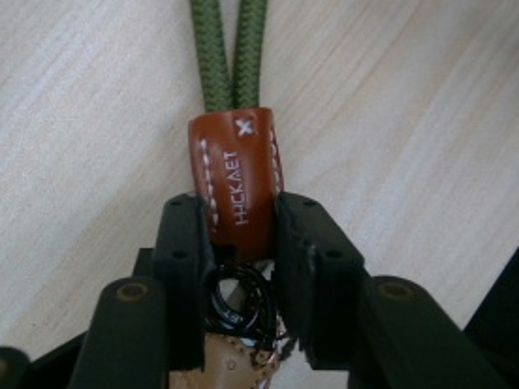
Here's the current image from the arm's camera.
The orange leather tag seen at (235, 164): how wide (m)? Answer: 0.019m
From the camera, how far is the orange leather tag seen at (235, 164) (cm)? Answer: 8.5cm
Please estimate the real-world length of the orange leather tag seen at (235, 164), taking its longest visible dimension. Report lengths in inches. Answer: 1.3in
